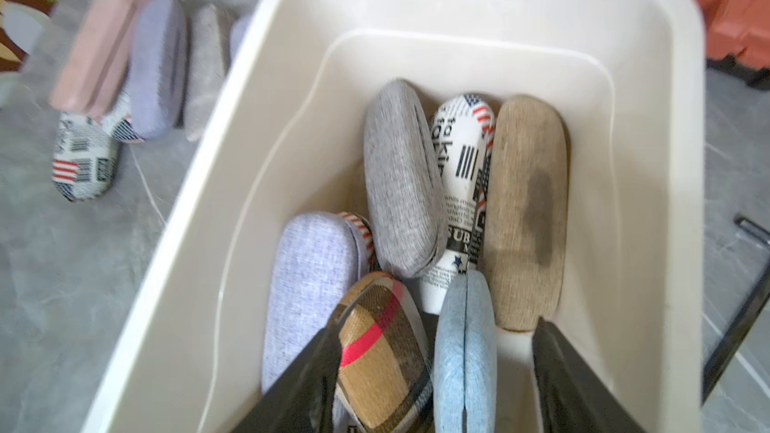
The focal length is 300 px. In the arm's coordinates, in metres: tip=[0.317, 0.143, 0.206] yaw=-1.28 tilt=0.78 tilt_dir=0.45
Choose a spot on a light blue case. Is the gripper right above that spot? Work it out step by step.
Light blue case: at (464, 361)
Going straight down, the gripper lands at: (448, 317)
Error right in the image ≈ 0.008 m
Error up in the image ≈ -0.018 m
Image right, in the arm's axes = (cos(yaw), sin(yaw)) = (cos(-1.28), sin(-1.28)) = (0.287, -0.958)
Image up, in the arm's axes = (-sin(yaw), cos(yaw)) = (0.958, 0.287)
Move = error right × image right + error up × image up = 0.008 × (0.287, -0.958) + (-0.018) × (0.958, 0.287) = (-0.015, -0.013) m
Goal = tip + move = (0.317, 0.143) + (-0.015, -0.013) = (0.302, 0.130) m
Distance to move = √((-0.015)² + (-0.013)²) = 0.01985 m
Lined up (within 0.02 m)? 0.01985 < 0.02, so yes
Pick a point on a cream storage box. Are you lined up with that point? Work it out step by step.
Cream storage box: at (653, 97)
Going straight down, the gripper lands at: (448, 317)
Error right in the image ≈ 0.101 m
Error up in the image ≈ 0.095 m
Image right, in the arm's axes = (cos(yaw), sin(yaw)) = (cos(-1.28), sin(-1.28)) = (0.287, -0.958)
Image up, in the arm's axes = (-sin(yaw), cos(yaw)) = (0.958, 0.287)
Move = error right × image right + error up × image up = 0.101 × (0.287, -0.958) + 0.095 × (0.958, 0.287) = (0.120, -0.069) m
Goal = tip + move = (0.317, 0.143) + (0.120, -0.069) = (0.437, 0.074) m
Distance to move = √(0.120² + (-0.069)²) = 0.138 m
Lined up (within 0.02 m)? 0.138 ≥ 0.02, so no
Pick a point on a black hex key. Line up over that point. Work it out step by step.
Black hex key: at (750, 300)
Going straight down, the gripper lands at: (448, 317)
Error right in the image ≈ 0.236 m
Error up in the image ≈ 0.004 m
Image right, in the arm's axes = (cos(yaw), sin(yaw)) = (cos(-1.28), sin(-1.28)) = (0.287, -0.958)
Image up, in the arm's axes = (-sin(yaw), cos(yaw)) = (0.958, 0.287)
Move = error right × image right + error up × image up = 0.236 × (0.287, -0.958) + 0.004 × (0.958, 0.287) = (0.072, -0.225) m
Goal = tip + move = (0.317, 0.143) + (0.072, -0.225) = (0.389, -0.082) m
Distance to move = √(0.072² + (-0.225)²) = 0.236 m
Lined up before the move (within 0.02 m)? 0.236 ≥ 0.02, so no
